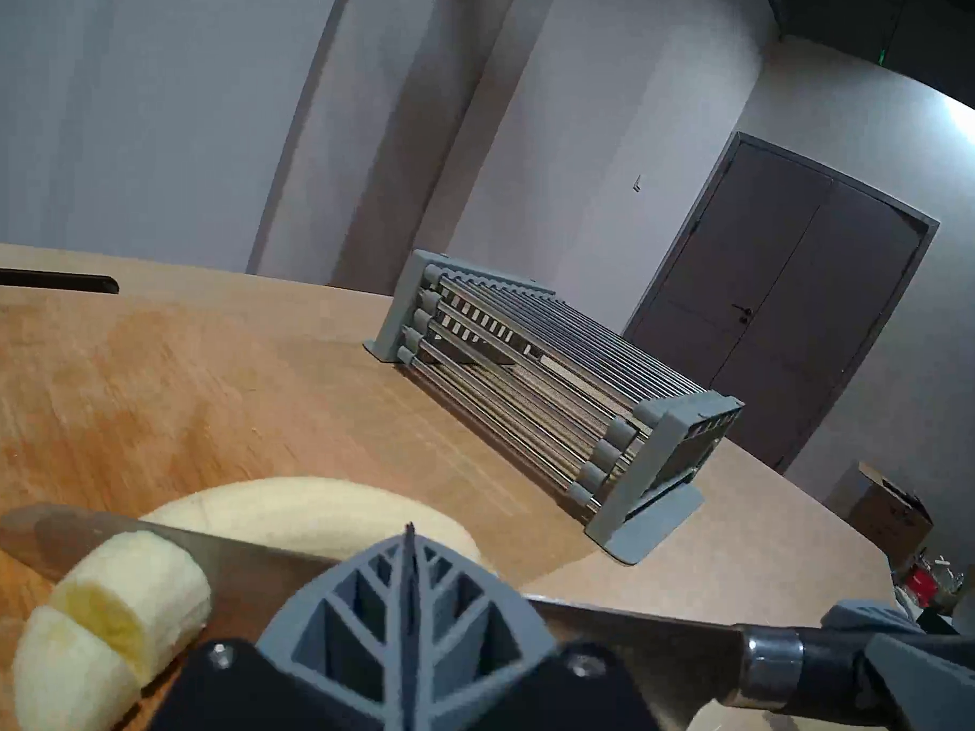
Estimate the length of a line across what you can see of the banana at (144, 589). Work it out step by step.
Physical span ≈ 2.8 cm
Opposite edges: (101, 638), (181, 548)
Span in the image = √((181 - 101)² + (638 - 548)²) = 120 px
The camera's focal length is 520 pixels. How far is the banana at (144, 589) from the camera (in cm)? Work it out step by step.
Depth = focal length × physical span / span in the image = 520 × 2.8 / 120 = 12.1 cm
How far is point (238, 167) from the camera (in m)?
1.317
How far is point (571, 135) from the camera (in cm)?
211.0
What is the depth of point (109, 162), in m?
1.111
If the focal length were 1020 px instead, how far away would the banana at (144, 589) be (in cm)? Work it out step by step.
Depth = focal length × physical span / span in the image = 1020 × 2.8 / 120 = 23.8 cm
